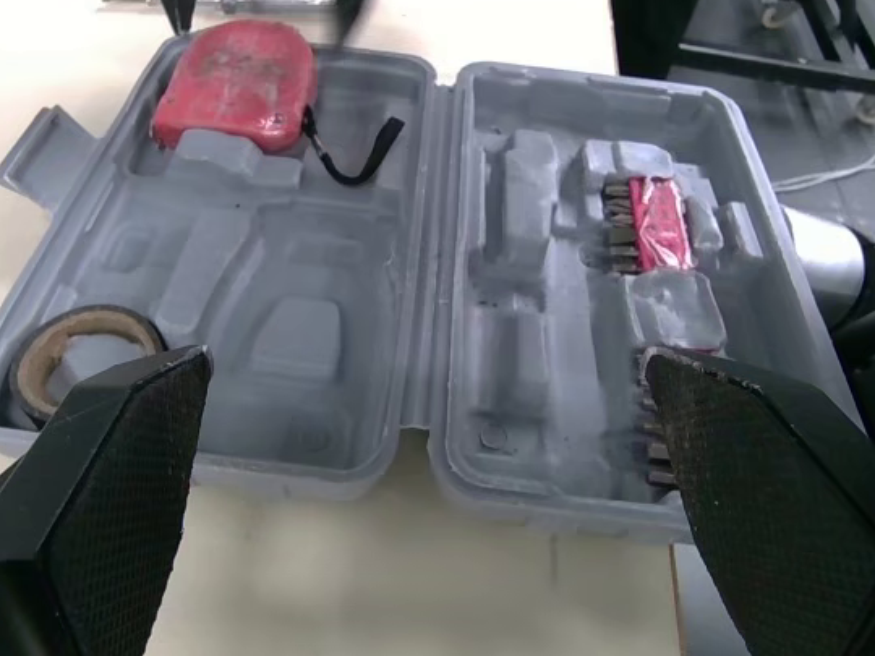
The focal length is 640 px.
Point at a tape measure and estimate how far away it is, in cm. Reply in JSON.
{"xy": [235, 80], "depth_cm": 25.3}
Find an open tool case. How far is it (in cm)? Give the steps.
Position in the image: (305, 319)
Endpoints: (42, 240), (823, 330)
Span in pixels = √((823 - 42)² + (330 - 240)²) = 786 px
Real span ≈ 25.0 cm
Depth = focal length · real span / span in pixels = 640 · 25.0 / 786 = 20.4 cm
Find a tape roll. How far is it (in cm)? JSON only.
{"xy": [70, 360], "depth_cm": 18.5}
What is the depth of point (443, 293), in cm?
20.0
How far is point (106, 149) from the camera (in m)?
0.23
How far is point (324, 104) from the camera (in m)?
0.27
